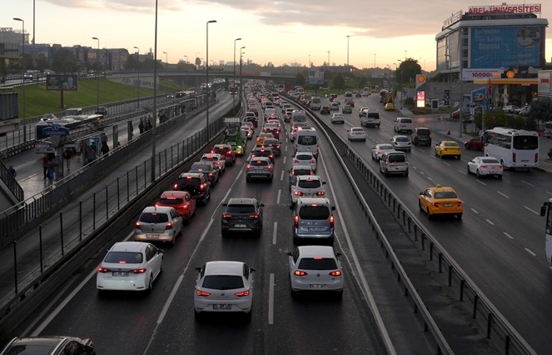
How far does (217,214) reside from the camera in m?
33.1

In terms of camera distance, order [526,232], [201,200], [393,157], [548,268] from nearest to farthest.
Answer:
[548,268]
[526,232]
[201,200]
[393,157]

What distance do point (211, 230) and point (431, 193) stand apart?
32.6 ft

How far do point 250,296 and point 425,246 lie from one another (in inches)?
369

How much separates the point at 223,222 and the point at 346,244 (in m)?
4.85

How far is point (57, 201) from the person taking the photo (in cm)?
3330

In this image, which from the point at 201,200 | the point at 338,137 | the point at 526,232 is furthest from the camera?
the point at 338,137

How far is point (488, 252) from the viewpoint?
963 inches

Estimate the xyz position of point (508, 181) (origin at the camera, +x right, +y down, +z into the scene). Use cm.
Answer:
(1499, 26, 4452)

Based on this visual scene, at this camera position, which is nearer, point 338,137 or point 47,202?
point 47,202

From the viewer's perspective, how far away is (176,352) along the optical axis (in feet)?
50.1

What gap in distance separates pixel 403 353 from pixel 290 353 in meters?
2.37

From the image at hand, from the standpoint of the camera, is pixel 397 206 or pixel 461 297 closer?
pixel 461 297

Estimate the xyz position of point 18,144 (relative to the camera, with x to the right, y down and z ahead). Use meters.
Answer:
(-20.56, -2.69, 57.78)

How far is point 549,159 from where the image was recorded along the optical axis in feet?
184

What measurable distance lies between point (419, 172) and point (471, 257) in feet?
82.9

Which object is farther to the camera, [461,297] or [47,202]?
[47,202]

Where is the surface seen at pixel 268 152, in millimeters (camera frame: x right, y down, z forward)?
(-500, -1744, 49701)

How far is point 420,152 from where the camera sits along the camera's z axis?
206 ft

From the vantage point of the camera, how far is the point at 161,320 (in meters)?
17.6

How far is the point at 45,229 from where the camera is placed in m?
28.2

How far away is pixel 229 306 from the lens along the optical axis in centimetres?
1703

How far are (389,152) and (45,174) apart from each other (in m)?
22.0
